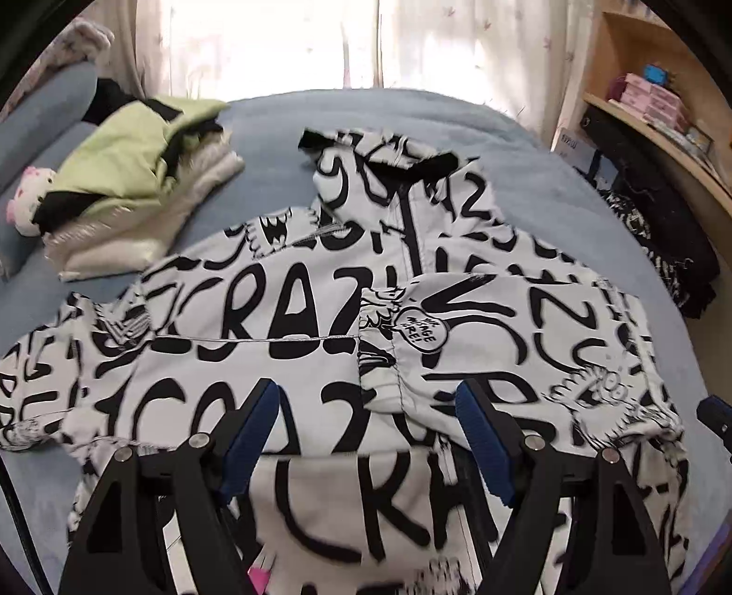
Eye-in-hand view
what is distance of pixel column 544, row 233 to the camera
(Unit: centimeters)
38.1 centimeters, roughly.

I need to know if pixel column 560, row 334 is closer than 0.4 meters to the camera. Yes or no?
Yes

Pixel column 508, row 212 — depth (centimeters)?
Maybe 40.3 centimeters.

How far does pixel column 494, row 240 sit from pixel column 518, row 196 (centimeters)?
About 18.1 centimeters, straight-line.

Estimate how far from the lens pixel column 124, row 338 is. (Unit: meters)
It's 0.218 meters away.

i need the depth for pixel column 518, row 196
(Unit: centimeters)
It's roughly 44.4 centimeters from the lens.

